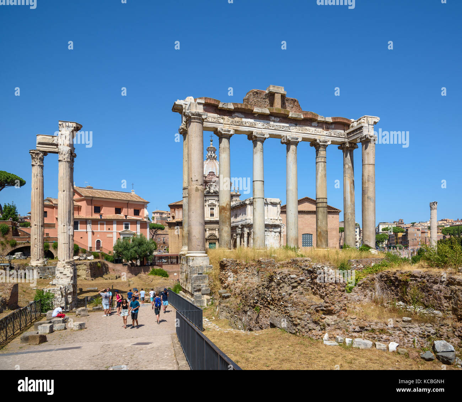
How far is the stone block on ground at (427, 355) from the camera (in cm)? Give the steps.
Edge pixels: (420, 356), (434, 356)
Physical span: about 31.4 cm
Apparent span = 434 - 420 = 14 px
Focal length: about 340 px
Distance from the camera = focal length * physical span / apparent span = 340 * 31.4 / 14 = 762.6 cm
